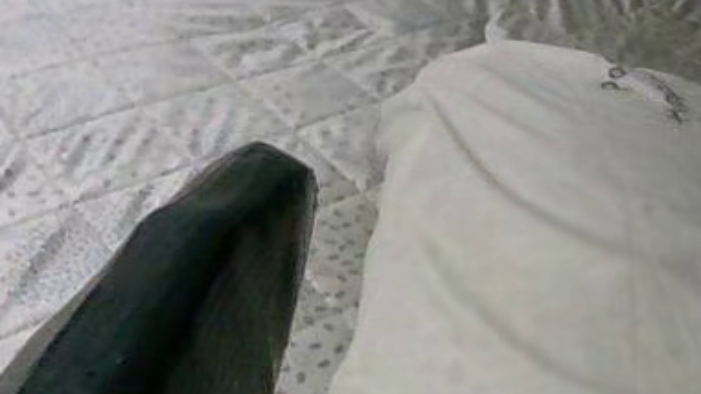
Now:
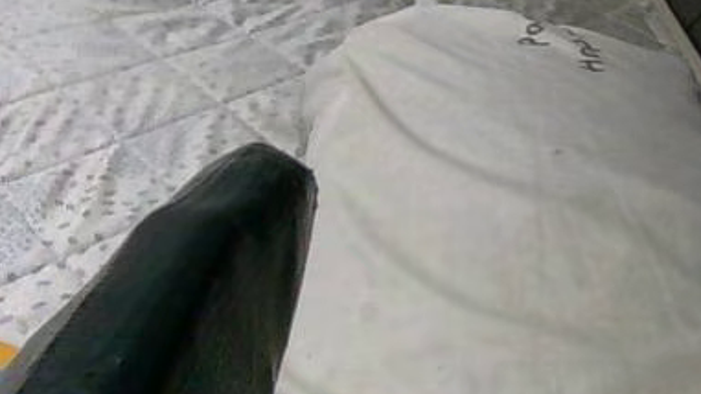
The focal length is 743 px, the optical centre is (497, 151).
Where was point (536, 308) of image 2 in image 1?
[629, 380]
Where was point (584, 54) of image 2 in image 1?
[669, 102]
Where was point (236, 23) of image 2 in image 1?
[309, 47]
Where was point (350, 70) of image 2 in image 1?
[431, 108]
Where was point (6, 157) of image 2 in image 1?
[86, 175]
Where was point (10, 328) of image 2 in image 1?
hidden
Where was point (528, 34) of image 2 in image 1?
[611, 78]
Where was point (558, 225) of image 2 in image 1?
[650, 290]
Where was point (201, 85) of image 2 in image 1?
[274, 110]
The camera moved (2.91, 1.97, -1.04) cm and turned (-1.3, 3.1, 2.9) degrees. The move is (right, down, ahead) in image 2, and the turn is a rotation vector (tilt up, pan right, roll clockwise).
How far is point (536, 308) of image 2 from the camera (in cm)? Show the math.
Match in image 1: (629, 380)
Lens distortion: small
Corrected for the turn = (629, 380) rotated by (1.3, -3.1, -2.9) degrees = (598, 354)
Shift in x = 598 − 536 = 62 px
Pixels from centre = 598 − 497 = 101 px
Depth = (focal length × move right − pixels from centre × move ahead) / shift = (743 × 2.91 − 101 × (-1.04)) / 62 = (2162.13 − (-105.04)) / 62 = 2267.17 / 62 = 36.6 cm
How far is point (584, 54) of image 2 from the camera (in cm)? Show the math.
Match in image 1: (669, 102)
Lens distortion: small
Corrected for the turn = (669, 102) rotated by (1.3, -3.1, -2.9) degrees = (624, 78)
Shift in x = 624 − 584 = 40 px
Pixels from centre = 624 − 497 = 127 px
Depth = (focal length × move right − pixels from centre × move ahead) / shift = (743 × 2.91 − 127 × (-1.04)) / 40 = (2162.13 − (-132.08)) / 40 = 2294.21 / 40 = 57.4 cm
